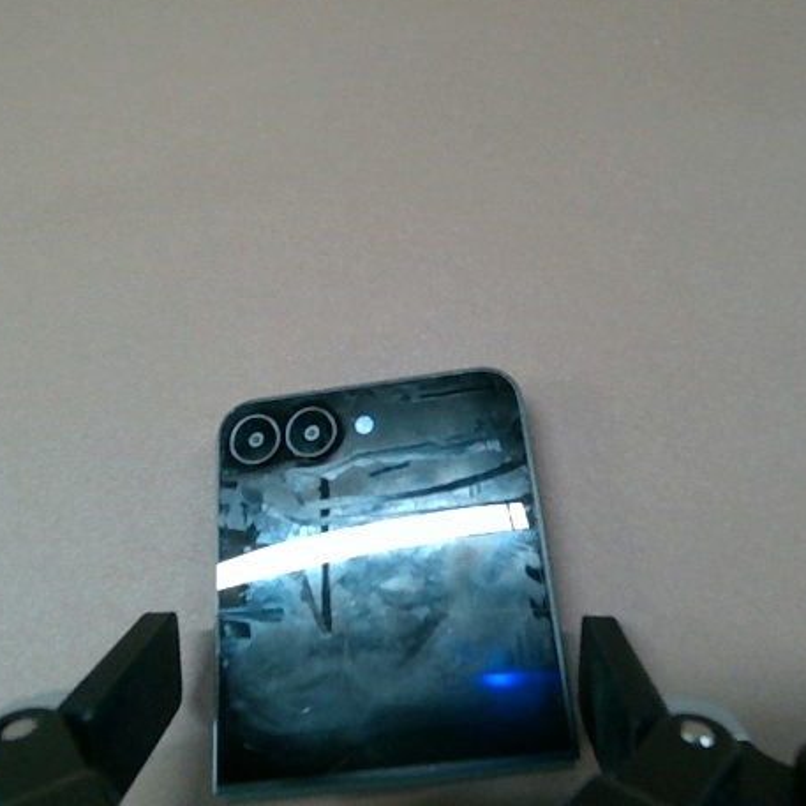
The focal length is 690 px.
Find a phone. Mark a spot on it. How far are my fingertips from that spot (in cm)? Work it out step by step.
Where the fingertips would meet: pixel (386, 634), depth ≈ 16.4 cm
Phone: pixel (388, 651), depth ≈ 13.9 cm
Ahead = object depth - fingertip depth = 13.9 - 16.4 = -2.5 cm
Right of the fingertips ≈ 0.2 cm
Down from the fingertips ≈ -0.5 cm
Total distance = √(ahead² + right² + down²) = √((-2.5)² + 0.2² + (-0.5)²) = 2.6 cm
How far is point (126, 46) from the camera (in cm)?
23.4
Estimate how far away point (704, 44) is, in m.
0.203
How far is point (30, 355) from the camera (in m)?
0.195
